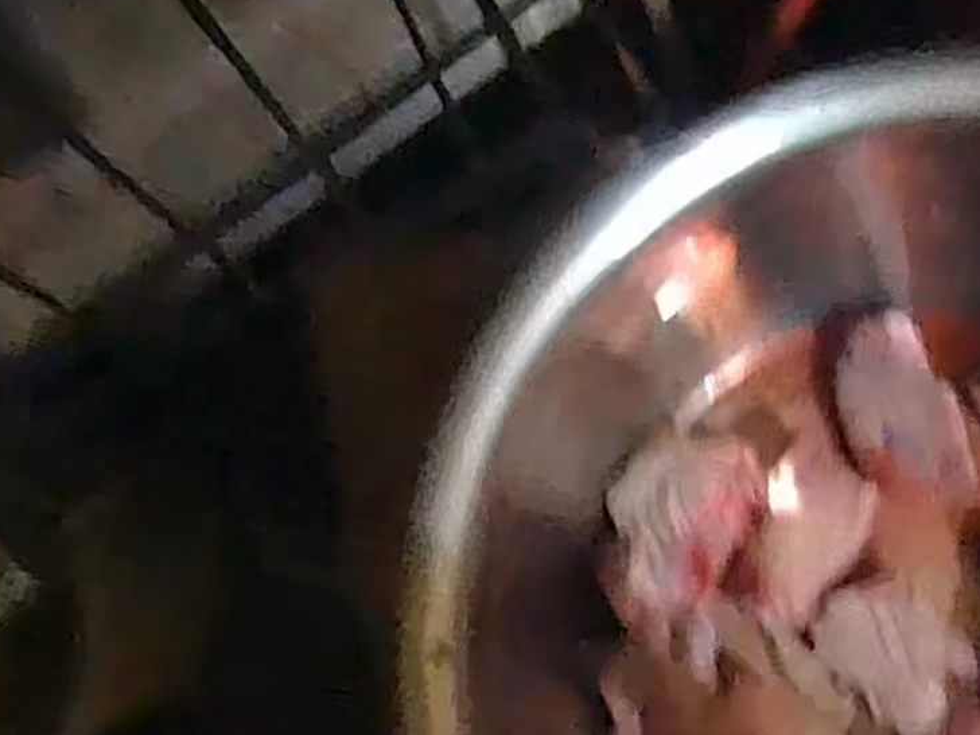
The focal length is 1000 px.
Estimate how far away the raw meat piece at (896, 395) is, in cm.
64.9
